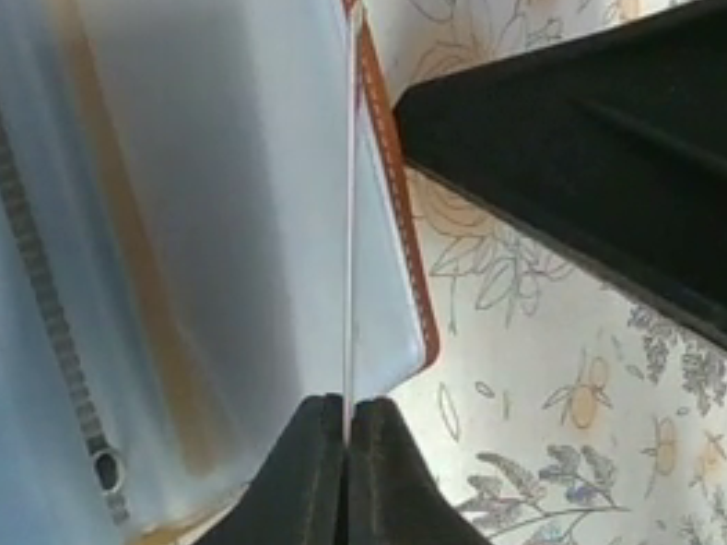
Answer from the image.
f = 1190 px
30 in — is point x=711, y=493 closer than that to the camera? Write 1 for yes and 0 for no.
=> 1
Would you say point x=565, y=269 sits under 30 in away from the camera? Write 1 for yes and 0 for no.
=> 1
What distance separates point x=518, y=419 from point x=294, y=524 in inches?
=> 6.7 in.
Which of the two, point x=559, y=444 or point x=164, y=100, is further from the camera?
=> Point x=559, y=444.
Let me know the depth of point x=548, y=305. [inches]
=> 10.9 in.
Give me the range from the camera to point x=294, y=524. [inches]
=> 3.9 in.
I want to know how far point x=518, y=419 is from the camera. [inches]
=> 10.4 in.
